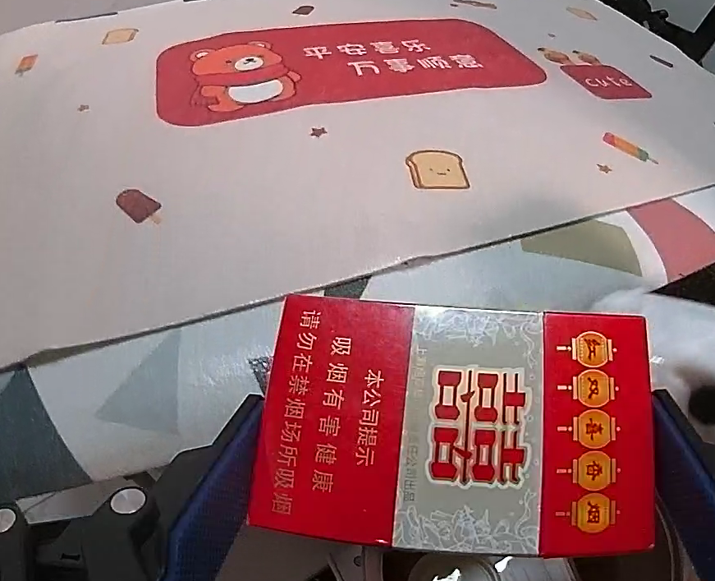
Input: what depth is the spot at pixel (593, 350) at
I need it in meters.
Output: Around 0.104m
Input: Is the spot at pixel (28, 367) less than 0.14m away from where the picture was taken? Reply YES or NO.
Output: NO
